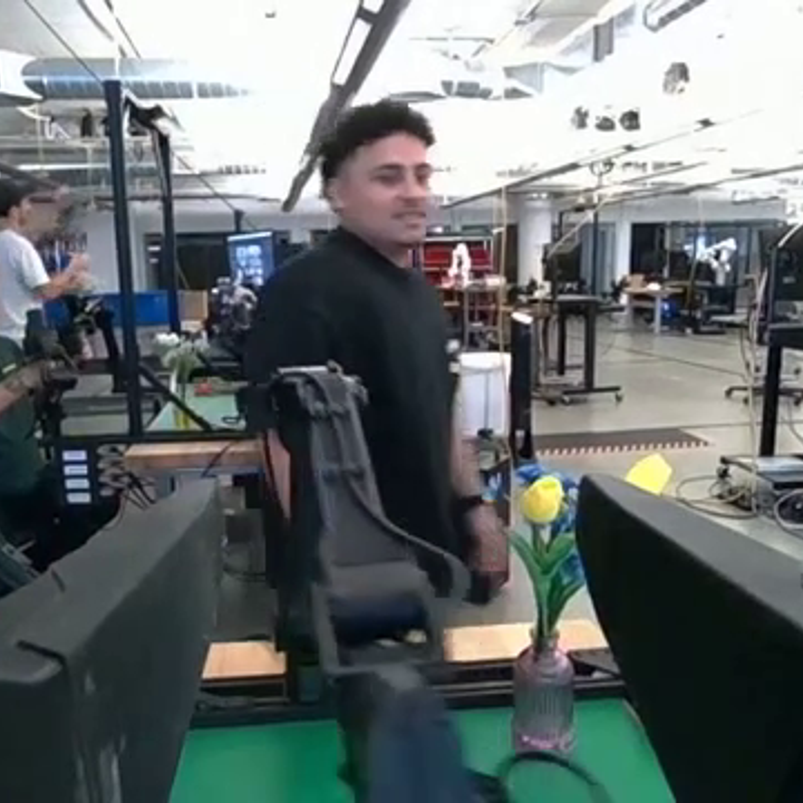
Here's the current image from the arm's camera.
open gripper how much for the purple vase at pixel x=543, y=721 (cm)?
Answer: Close to 5.8 centimeters.
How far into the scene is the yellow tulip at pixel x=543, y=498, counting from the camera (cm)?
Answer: Roughly 65.0 centimeters from the viewpoint.
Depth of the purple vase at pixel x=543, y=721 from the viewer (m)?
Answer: It's roughly 0.745 meters from the lens.
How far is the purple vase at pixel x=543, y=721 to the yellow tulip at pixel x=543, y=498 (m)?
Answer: It comes to 0.264 meters.
